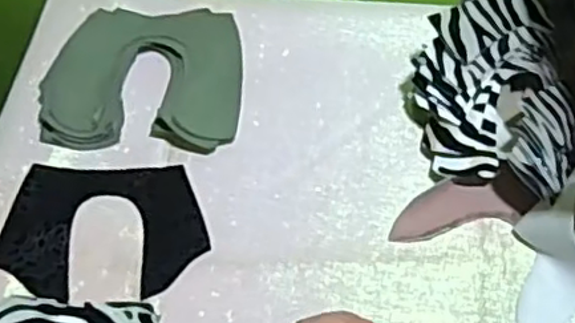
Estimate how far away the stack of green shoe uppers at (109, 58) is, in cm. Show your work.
Opposite edges: (40, 84), (242, 84)
True span ≈ 18.1 cm
Span in pixels = 242 - 40 = 202 px
Focal length ≈ 780 px
Distance = focal length * true span / span in pixels = 780 * 18.1 / 202 = 69.9 cm
